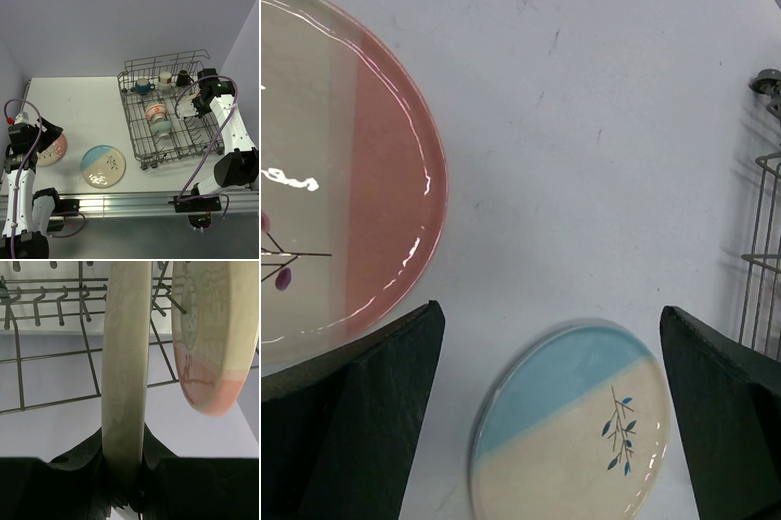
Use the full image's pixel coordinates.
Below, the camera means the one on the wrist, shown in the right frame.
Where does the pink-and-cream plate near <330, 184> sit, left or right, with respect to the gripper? Left.
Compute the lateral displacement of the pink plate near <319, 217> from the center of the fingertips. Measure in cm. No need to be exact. Left by 14 centimetres.
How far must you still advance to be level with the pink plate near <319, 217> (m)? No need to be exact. 0.09 metres.
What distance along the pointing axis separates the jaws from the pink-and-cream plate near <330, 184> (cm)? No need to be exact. 11 centimetres.
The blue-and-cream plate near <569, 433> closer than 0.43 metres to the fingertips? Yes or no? Yes.
